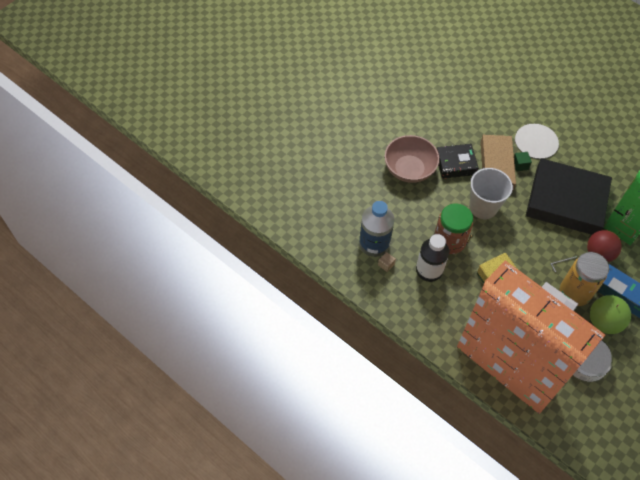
When you look at this photo, can you tell me which of the two, the spot at 199,210 or the cube at 522,161, is positioned farther away from the camera that took it?
Answer: The spot at 199,210.
Does the ball at 605,245 appear closer to the camera than the spot at 0,478 in this picture?
Answer: Yes.
Quick one: depth of the box at 526,337? (in meters)
Answer: 1.29 metres.
